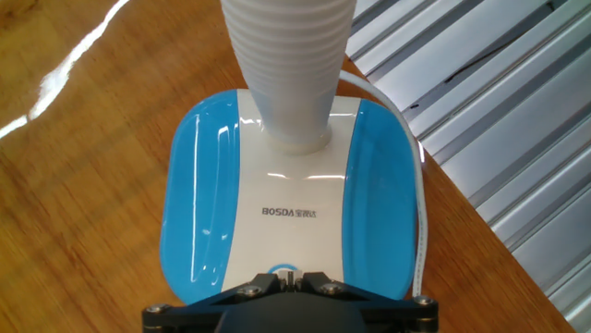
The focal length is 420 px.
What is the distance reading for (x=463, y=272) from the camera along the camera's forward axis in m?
0.299

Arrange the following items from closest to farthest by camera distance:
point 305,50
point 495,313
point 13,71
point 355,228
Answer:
point 305,50 → point 355,228 → point 495,313 → point 13,71

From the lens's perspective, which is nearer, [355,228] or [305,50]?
[305,50]

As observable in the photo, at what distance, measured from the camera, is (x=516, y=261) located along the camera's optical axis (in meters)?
0.300

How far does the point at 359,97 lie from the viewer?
1.001 ft

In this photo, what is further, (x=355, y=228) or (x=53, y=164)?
(x=53, y=164)

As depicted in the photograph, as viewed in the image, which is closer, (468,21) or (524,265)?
(524,265)

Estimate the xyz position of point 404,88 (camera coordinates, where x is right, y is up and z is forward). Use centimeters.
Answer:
(8.1, 5.7, 31.8)

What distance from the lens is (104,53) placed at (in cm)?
31.9

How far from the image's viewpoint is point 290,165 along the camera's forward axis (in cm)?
27.4

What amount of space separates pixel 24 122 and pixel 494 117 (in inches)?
13.86

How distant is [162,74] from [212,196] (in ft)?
0.356

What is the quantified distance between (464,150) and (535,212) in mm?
67

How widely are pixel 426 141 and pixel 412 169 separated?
3.9 centimetres

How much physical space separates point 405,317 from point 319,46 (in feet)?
0.267

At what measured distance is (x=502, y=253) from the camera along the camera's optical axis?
0.301m

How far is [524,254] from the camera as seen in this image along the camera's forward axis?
30.3 cm

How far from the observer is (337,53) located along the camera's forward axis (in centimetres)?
13.5

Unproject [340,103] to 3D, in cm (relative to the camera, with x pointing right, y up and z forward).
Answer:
(2.9, 4.2, 29.1)

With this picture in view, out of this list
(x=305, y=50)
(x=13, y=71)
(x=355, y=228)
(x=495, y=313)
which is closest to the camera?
(x=305, y=50)

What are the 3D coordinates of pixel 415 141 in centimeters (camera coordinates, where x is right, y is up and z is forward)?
(8.7, 1.5, 31.1)

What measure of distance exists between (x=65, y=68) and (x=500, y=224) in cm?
34.5

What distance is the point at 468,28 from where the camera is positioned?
1.063 ft
